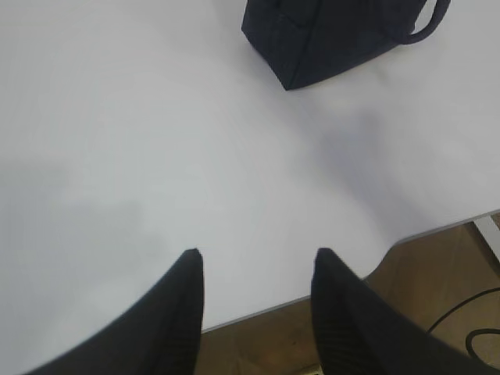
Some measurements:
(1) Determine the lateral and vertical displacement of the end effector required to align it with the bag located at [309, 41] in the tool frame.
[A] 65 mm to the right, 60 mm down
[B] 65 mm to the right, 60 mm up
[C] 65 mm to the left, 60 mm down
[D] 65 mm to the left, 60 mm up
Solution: [B] 65 mm to the right, 60 mm up
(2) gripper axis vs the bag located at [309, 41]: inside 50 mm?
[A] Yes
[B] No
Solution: [B] No
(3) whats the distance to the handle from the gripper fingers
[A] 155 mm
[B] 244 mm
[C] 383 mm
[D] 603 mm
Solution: [C] 383 mm
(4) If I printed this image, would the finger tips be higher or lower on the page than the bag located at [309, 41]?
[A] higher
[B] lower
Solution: [B] lower
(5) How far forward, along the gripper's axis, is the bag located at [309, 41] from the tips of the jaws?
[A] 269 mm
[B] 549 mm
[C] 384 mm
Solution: [C] 384 mm
